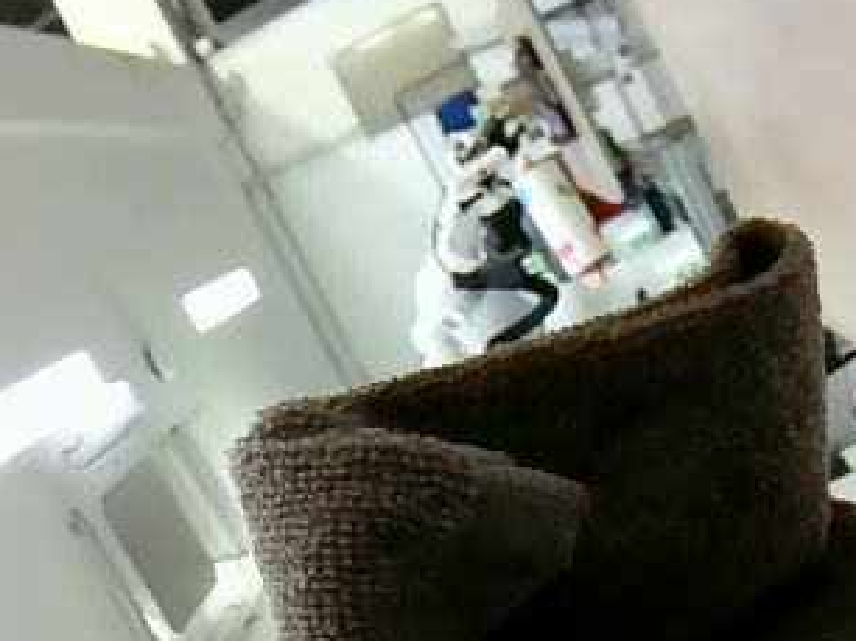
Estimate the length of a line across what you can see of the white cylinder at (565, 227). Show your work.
True size ≈ 10.7 cm
Endpoints: (534, 167), (589, 271)
Size in the image = √((589 − 534)² + (271 − 167)²) = 118 px
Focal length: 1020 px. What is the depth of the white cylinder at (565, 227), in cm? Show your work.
Depth = focal length × true size ÷ size in the image = 1020 × 10.7 ÷ 118 = 92.5 cm
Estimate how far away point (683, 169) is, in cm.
220.2
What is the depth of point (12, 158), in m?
3.530
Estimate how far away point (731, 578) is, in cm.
13.9
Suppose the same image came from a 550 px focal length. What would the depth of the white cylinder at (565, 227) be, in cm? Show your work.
Depth = focal length × true size ÷ size in the image = 550 × 10.7 ÷ 118 = 49.9 cm
